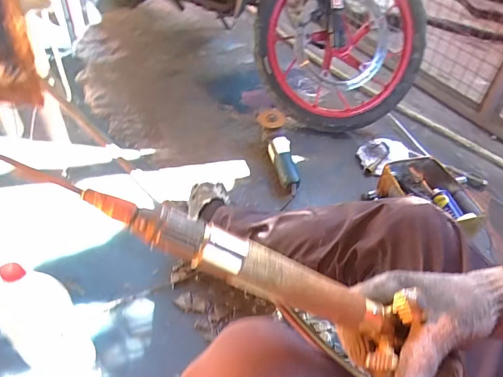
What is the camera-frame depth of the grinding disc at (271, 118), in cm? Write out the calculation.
Edges: (256, 118), (286, 118)
Actual span parallel to the image plane ~ 9.2 cm
Span in pixels = 286 - 256 = 30 px
Focal length ~ 400 px
Depth = focal length * actual span / span in pixels = 400 * 9.2 / 30 = 122.7 cm
